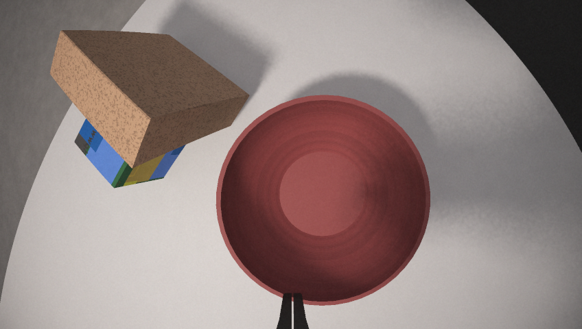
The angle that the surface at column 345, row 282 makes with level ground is 67 deg.
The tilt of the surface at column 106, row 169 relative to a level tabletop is 0 deg.
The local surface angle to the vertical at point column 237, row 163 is 18 deg.
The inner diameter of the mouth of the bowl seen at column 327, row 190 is 4.1 inches.
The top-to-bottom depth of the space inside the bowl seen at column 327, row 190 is 1.6 inches.
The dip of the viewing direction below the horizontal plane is 84 deg.
